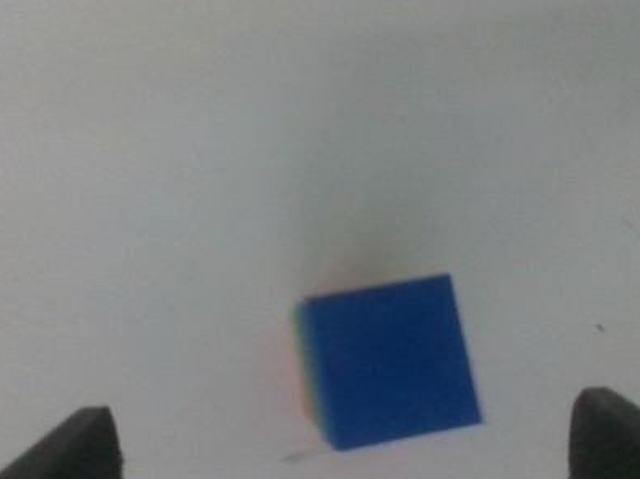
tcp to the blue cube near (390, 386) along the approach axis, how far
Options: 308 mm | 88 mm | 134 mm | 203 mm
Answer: 134 mm
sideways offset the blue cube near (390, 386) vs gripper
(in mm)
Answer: 17 mm to the right
